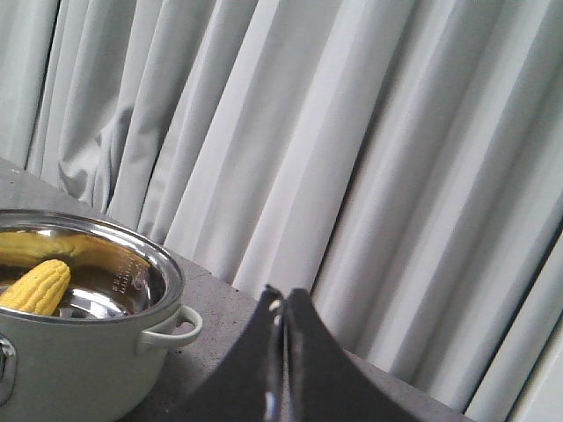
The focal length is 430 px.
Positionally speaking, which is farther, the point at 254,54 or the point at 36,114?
the point at 36,114

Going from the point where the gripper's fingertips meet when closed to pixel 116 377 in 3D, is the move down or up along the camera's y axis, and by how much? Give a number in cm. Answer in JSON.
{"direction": "down", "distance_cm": 12.1}

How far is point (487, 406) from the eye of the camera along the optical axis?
681mm

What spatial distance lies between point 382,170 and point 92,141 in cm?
67.7

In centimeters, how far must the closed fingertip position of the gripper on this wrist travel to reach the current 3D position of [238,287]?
73.9

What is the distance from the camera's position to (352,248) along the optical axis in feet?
2.439

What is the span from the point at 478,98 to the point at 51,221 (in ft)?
2.089

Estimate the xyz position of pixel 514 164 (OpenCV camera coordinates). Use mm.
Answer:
(360, -58, 682)

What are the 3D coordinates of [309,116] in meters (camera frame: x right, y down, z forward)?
(0.043, -0.150, 0.756)

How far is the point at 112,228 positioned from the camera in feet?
1.805

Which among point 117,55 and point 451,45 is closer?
point 451,45

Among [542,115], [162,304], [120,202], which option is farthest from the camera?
[120,202]

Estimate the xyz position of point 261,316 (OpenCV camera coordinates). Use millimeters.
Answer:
(-5, 26, 96)

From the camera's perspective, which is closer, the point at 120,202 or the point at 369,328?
the point at 369,328

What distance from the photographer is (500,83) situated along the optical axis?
0.658 meters

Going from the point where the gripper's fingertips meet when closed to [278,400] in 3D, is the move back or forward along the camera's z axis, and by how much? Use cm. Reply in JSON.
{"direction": "back", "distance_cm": 4.0}

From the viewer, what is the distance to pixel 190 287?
76.2cm

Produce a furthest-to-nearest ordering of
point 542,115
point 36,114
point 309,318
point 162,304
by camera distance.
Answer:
1. point 36,114
2. point 542,115
3. point 162,304
4. point 309,318

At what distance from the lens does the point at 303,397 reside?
0.225ft

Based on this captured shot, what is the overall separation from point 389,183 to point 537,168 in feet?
0.723

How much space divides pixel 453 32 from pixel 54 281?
64.2 cm

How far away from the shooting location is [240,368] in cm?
7.7

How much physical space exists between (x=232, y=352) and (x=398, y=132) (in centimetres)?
66.4

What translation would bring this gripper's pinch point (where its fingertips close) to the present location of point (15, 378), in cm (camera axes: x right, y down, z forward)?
(-20.5, 10.2, 21.2)

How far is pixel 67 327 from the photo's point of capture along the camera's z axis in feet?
1.096

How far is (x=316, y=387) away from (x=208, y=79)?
0.828m

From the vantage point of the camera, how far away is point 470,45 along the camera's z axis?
0.683 meters
